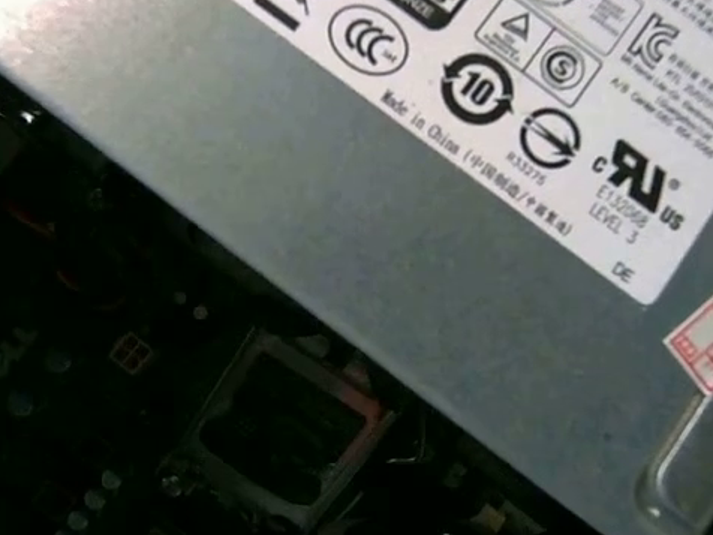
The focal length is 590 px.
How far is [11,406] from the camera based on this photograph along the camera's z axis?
0.606 ft

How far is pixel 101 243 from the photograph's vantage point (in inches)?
7.45

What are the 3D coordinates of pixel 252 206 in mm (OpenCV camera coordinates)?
(-9, -6, 53)

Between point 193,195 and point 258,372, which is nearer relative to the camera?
point 193,195

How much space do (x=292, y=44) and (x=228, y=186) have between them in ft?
0.048

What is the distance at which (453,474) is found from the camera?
18.3 centimetres

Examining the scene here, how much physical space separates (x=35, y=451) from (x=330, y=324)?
170mm

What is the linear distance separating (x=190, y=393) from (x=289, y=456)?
37mm

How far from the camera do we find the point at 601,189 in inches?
2.18

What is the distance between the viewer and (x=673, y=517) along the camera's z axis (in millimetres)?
54

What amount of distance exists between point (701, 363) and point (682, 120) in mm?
23

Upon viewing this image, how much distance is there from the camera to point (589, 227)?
5.5 cm

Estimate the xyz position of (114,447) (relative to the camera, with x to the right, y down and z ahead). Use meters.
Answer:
(-0.075, 0.055, 0.184)

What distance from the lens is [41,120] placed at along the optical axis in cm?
17.7

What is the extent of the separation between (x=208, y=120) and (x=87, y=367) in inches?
6.19

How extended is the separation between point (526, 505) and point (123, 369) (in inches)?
5.24

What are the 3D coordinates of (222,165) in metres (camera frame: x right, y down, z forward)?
(-0.012, -0.009, 0.053)

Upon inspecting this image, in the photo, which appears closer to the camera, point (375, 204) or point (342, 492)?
point (375, 204)

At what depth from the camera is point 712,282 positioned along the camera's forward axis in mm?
55

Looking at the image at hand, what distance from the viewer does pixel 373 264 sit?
0.175 feet

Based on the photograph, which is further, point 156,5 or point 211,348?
point 211,348
